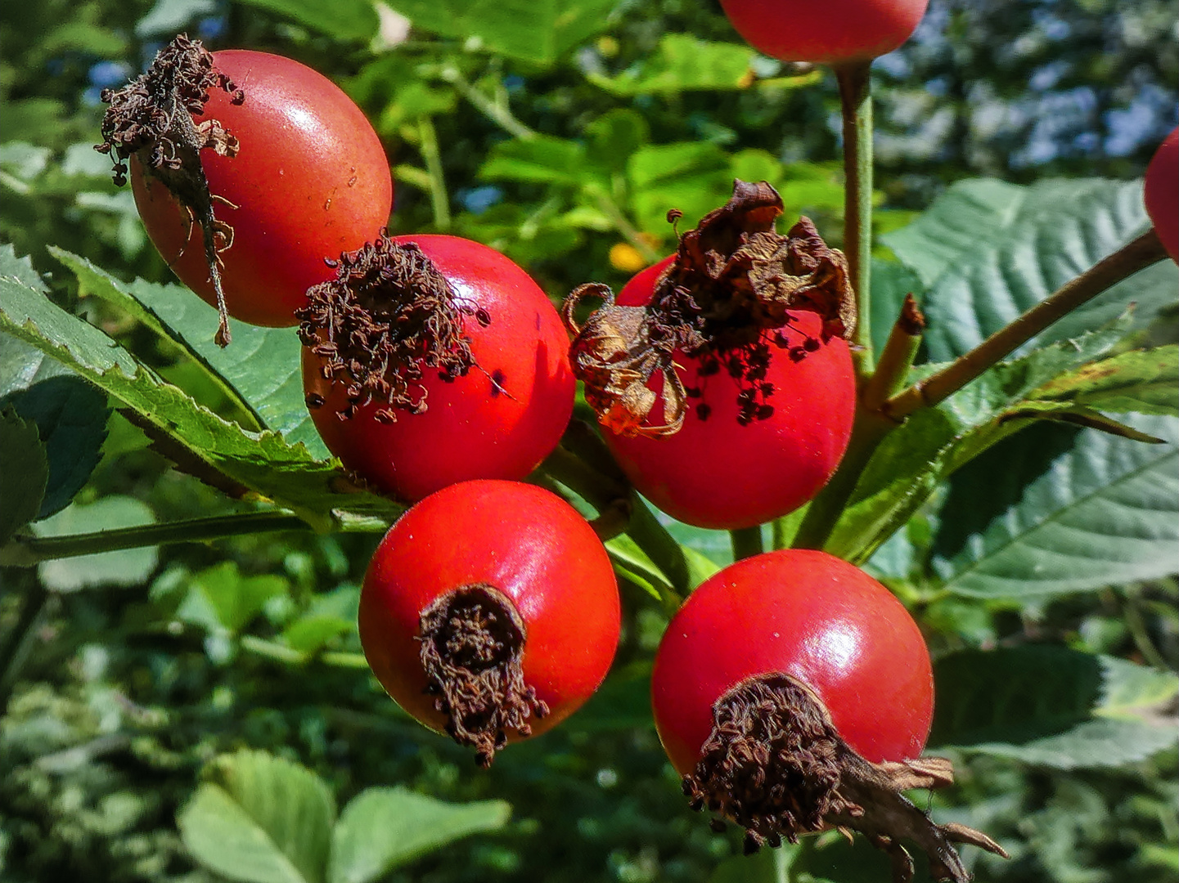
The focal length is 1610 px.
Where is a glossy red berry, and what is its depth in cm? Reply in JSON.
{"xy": [803, 709], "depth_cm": 9.9}
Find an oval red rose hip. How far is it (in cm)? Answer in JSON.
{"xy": [501, 589], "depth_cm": 9.9}
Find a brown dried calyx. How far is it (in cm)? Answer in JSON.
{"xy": [816, 779], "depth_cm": 9.8}
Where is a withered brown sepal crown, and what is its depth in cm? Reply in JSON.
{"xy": [174, 141], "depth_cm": 10.5}
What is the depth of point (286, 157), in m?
0.11
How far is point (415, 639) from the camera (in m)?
0.10
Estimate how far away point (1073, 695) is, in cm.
14.7
